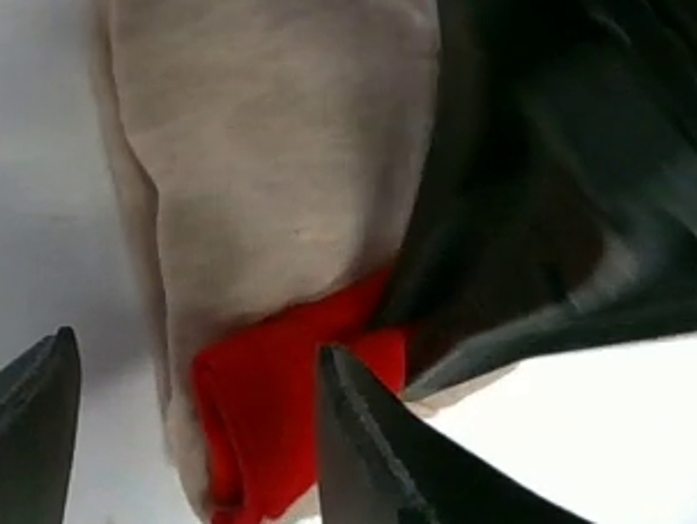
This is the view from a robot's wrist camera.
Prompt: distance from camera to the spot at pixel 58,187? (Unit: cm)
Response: Depth: 17.0 cm.

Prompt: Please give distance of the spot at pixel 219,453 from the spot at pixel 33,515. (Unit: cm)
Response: About 7.0 cm, straight-line.

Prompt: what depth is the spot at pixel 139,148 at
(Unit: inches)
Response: Maybe 7.0 in.

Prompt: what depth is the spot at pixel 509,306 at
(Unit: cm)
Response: Its depth is about 15.9 cm.

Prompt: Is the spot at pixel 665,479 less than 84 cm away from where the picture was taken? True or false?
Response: True.

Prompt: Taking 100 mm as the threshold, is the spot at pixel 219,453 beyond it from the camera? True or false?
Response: True.

